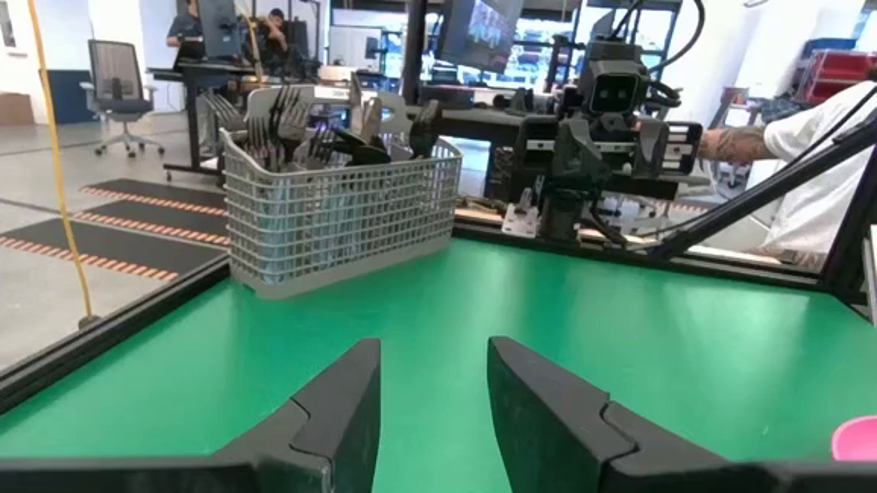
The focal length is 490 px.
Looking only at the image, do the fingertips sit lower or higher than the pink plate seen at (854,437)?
In the image, the fingertips appear higher than the pink plate seen at (854,437).
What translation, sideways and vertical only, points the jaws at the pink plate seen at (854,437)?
Move the gripper 300 mm right and 159 mm down.
